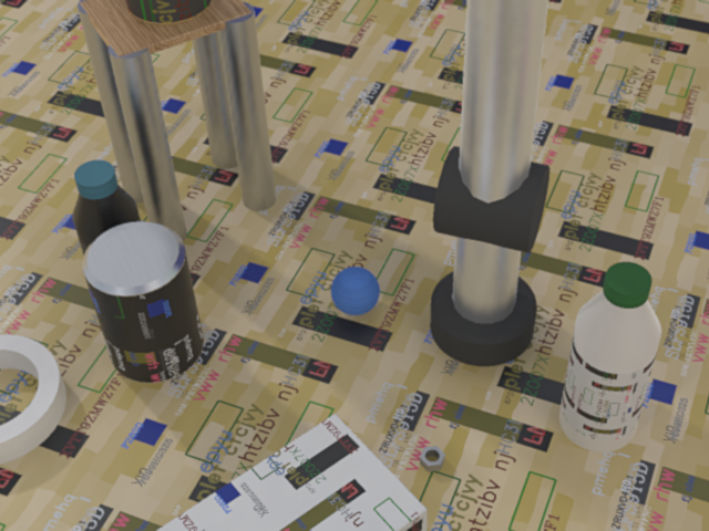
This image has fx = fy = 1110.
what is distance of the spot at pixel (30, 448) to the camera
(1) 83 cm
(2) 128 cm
1
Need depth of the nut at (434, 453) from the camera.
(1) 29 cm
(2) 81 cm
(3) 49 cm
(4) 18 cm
2
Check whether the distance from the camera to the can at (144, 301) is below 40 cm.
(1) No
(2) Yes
1
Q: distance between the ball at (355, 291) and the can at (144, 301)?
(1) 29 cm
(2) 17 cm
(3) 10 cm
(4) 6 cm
2
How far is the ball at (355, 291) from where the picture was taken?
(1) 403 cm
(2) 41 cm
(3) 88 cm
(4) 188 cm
3
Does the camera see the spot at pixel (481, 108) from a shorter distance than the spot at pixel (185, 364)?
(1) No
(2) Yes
2
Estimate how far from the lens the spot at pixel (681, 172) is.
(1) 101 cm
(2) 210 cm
1
